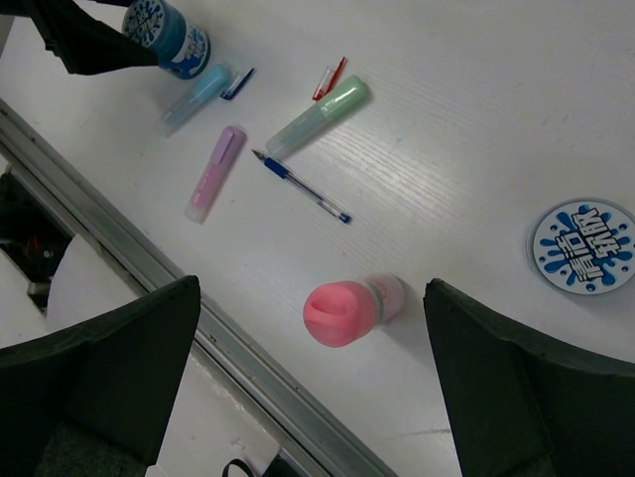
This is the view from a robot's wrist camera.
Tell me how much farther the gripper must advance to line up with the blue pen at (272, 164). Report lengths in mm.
240 mm.
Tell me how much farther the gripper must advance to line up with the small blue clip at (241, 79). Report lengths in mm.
334 mm.
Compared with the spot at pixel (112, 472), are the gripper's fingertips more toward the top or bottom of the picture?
Top.
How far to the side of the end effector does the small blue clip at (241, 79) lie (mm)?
92 mm left.
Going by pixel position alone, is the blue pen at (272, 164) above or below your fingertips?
Above.
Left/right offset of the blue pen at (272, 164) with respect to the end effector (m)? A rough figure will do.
0.05 m left.
